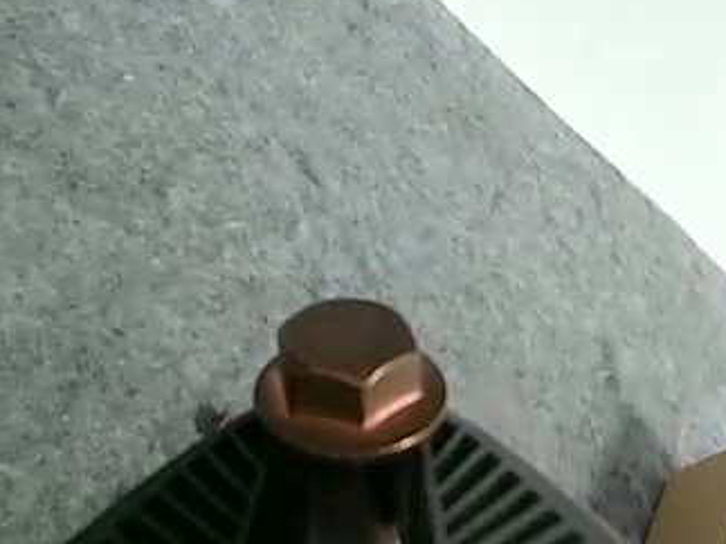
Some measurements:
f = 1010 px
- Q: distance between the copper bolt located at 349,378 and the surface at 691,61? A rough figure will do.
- 44 centimeters
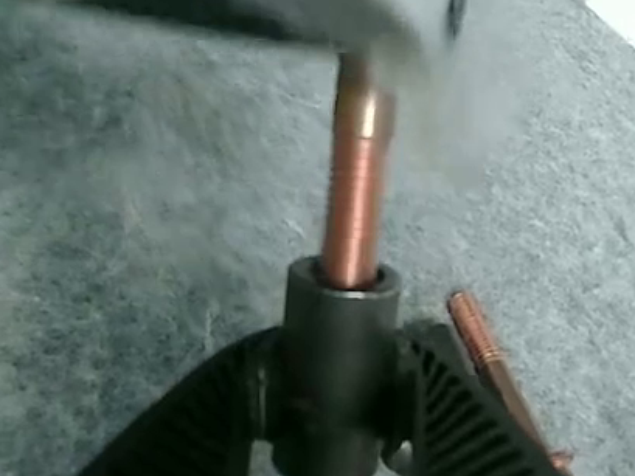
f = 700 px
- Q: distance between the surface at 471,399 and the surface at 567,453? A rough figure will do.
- 14 centimeters
